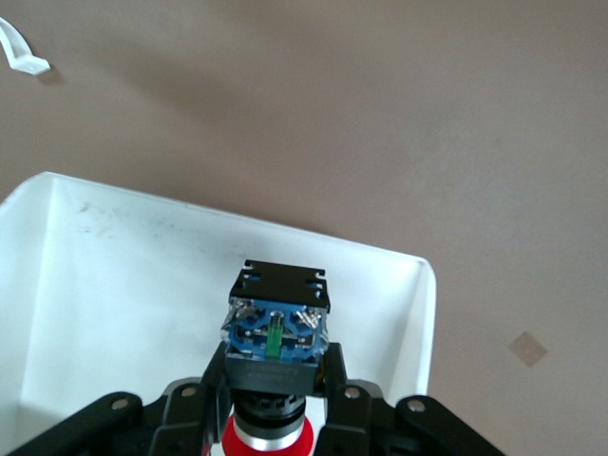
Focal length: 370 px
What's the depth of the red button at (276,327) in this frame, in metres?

about 0.133 metres

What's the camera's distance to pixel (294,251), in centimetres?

about 23.2 centimetres

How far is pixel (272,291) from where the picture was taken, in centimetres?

about 14.2 centimetres

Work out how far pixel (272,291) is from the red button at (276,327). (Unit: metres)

about 0.015 metres

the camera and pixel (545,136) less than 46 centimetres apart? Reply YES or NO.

YES

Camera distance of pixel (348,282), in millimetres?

about 229 millimetres

